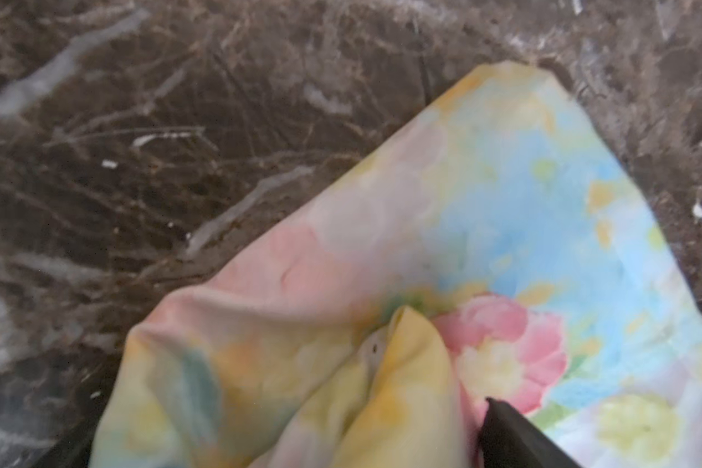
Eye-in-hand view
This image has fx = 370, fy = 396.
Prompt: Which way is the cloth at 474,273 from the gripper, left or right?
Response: Right, as far as I can tell.

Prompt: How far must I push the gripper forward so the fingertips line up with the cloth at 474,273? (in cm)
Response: Something like 2.8 cm.

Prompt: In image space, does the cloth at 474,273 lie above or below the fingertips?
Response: The cloth at 474,273 appears above the fingertips in the picture.

